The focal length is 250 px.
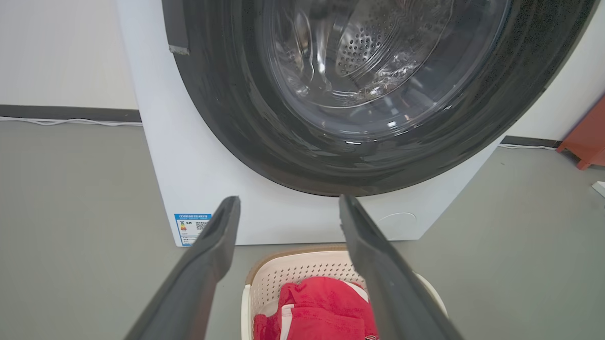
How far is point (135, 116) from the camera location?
33.19 inches

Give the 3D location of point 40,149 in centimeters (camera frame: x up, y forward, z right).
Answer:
(6.1, 68.5, -79.5)

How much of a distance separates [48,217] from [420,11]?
0.833 metres

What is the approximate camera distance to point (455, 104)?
0.359 m

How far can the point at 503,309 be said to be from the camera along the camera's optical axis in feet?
1.756

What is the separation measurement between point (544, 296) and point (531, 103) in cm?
51.0

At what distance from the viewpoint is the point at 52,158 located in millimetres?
668

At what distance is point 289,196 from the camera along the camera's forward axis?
0.454 meters

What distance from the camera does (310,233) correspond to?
545 millimetres

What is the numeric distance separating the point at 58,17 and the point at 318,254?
0.979m

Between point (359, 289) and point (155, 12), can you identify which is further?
point (359, 289)

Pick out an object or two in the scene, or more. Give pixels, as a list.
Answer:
- orange-red cabinet (594, 127)

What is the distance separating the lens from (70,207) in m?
0.555

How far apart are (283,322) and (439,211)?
1.346ft

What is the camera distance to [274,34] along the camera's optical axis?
288 millimetres

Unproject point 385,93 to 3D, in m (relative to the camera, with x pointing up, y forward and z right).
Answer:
(0.118, 0.382, 0.127)

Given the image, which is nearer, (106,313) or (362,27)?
(362,27)

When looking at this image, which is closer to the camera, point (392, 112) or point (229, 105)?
point (229, 105)
